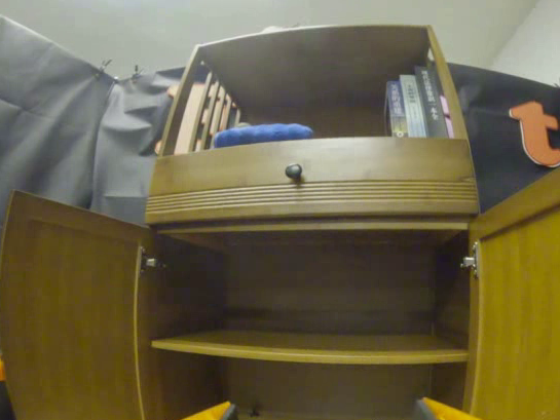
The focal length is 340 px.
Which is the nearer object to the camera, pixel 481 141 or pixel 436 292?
pixel 436 292

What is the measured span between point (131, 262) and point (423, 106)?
26.11 inches

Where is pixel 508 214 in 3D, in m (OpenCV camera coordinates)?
(0.257, -0.006, 0.311)

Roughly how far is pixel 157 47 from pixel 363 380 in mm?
2602

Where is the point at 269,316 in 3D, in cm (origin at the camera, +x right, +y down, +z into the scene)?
(-3.2, 29.8, 77.3)

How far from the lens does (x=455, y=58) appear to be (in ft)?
6.97

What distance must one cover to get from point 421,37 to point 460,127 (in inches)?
14.17

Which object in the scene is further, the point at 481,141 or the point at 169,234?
the point at 481,141

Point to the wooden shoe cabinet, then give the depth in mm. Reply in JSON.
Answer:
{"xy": [311, 190], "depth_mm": 498}

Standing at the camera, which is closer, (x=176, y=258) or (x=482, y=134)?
(x=176, y=258)

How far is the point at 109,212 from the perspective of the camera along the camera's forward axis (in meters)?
0.85

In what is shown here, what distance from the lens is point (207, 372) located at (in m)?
0.66

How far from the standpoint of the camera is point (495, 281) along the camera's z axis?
1.101 ft

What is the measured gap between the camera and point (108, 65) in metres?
1.05

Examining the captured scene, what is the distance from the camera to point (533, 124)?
33.50 inches

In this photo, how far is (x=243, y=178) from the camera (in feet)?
1.75

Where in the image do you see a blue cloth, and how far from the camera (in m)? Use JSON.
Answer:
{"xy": [260, 136], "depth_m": 0.583}

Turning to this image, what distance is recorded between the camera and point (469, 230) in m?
0.44

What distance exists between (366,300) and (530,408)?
0.55 m
